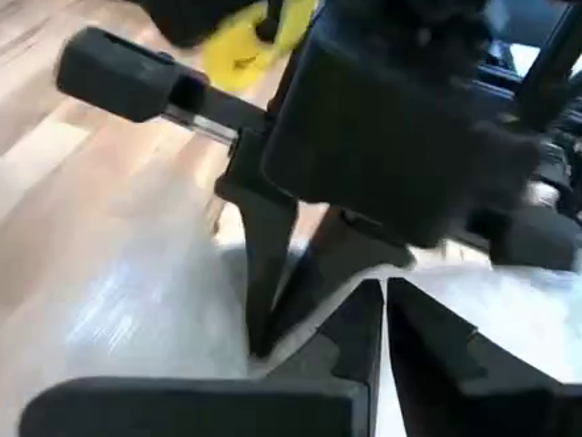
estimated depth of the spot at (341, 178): 11 centimetres
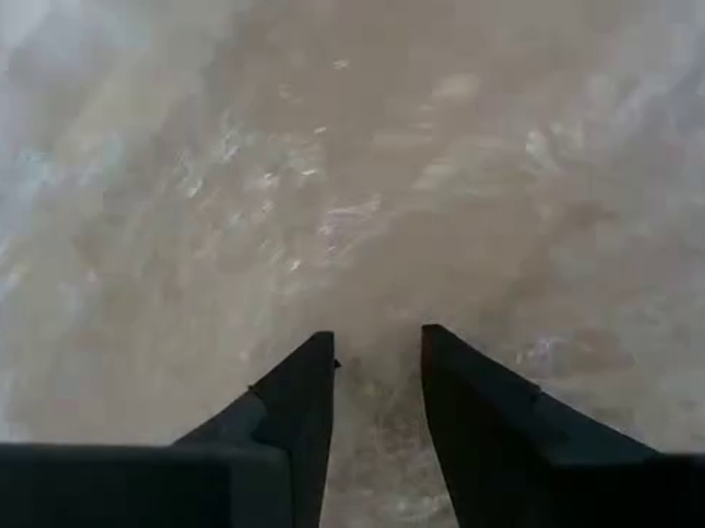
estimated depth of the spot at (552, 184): 11 centimetres
